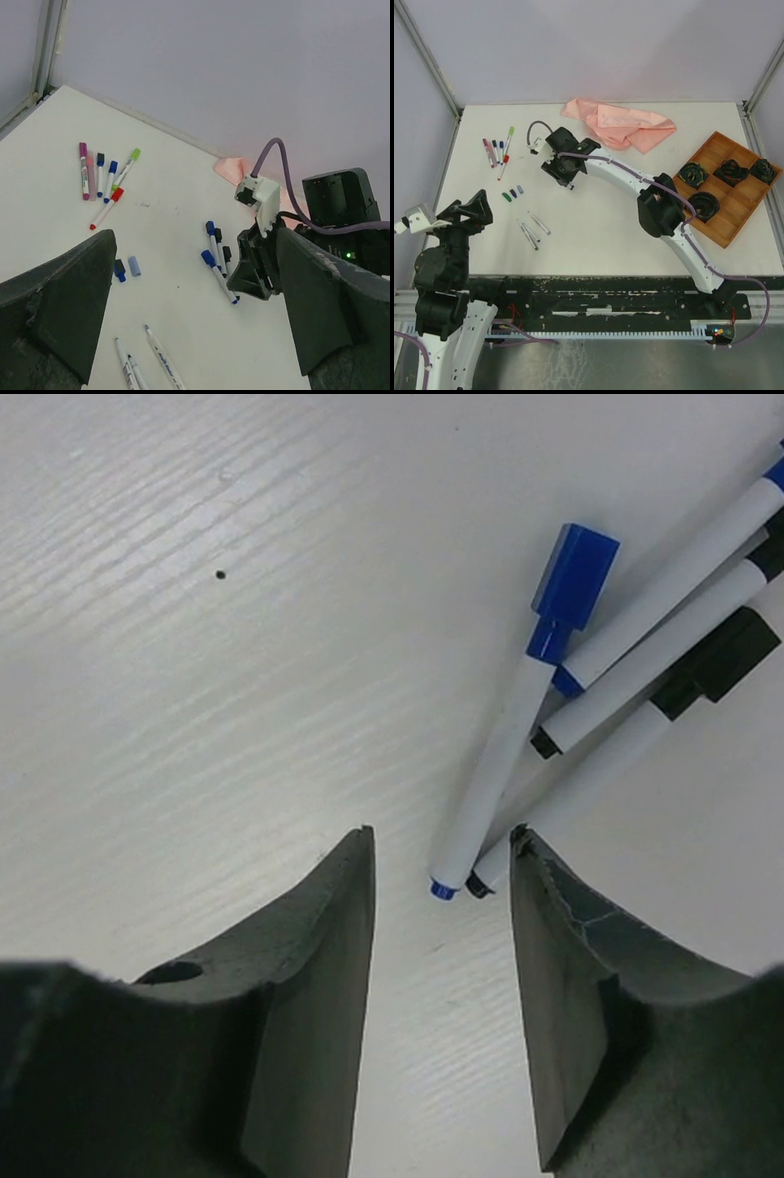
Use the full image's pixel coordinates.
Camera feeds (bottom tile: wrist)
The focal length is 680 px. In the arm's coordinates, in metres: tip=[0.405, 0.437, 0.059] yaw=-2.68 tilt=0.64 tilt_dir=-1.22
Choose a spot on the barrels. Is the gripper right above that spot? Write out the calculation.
Barrels: at (498, 768)
Where the gripper would land: (433, 786)
Error right in the picture ≈ 0.017 m
Error up in the picture ≈ 0.006 m
Picture right, in the arm's axes = (cos(yaw), sin(yaw)) = (cos(-2.68), sin(-2.68)) = (-0.895, -0.445)
Picture up, in the arm's axes = (-sin(yaw), cos(yaw)) = (0.445, -0.895)
Move = error right · picture right + error up · picture up = 0.017 · (-0.895, -0.445) + 0.006 · (0.445, -0.895) = (-0.013, -0.013) m
Goal = tip + move = (0.405, 0.437) + (-0.013, -0.013) = (0.392, 0.424) m
Length of the move = √((-0.013)² + (-0.013)²) = 0.018 m
Lined up (within 0.02 m)? 0.018 < 0.02, so yes
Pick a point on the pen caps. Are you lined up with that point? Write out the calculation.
Pen caps: at (577, 573)
Where the gripper would land: (433, 786)
Error right in the picture ≈ 0.035 m
Error up in the picture ≈ 0.056 m
Picture right, in the arm's axes = (cos(yaw), sin(yaw)) = (cos(-2.68), sin(-2.68)) = (-0.895, -0.445)
Picture up, in the arm's axes = (-sin(yaw), cos(yaw)) = (0.445, -0.895)
Move = error right · picture right + error up · picture up = 0.035 · (-0.895, -0.445) + 0.056 · (0.445, -0.895) = (-0.006, -0.066) m
Goal = tip + move = (0.405, 0.437) + (-0.006, -0.066) = (0.399, 0.371) m
Length of the move = √((-0.006)² + (-0.066)²) = 0.066 m
Lined up (within 0.02 m)? 0.066 ≥ 0.02, so no
